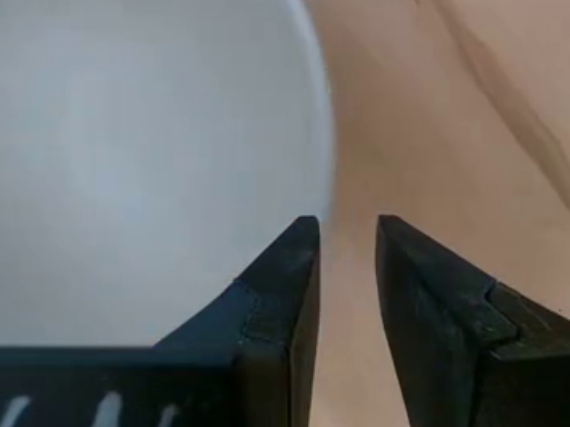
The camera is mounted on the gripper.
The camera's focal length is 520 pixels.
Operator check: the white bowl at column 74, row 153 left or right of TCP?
Left

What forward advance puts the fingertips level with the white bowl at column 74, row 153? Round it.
3 inches

